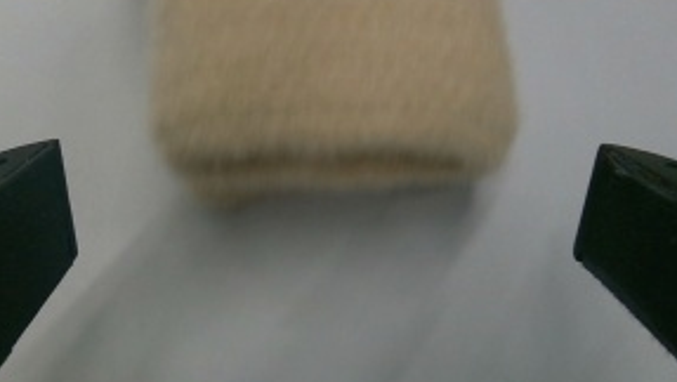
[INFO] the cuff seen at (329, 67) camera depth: 9.4 cm
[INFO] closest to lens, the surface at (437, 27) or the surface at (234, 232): the surface at (437, 27)
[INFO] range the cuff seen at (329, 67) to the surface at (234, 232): 4.8 cm
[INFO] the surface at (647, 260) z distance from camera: 7.4 cm
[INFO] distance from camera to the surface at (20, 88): 12.5 cm
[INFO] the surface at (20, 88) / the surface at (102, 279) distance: 5.7 cm
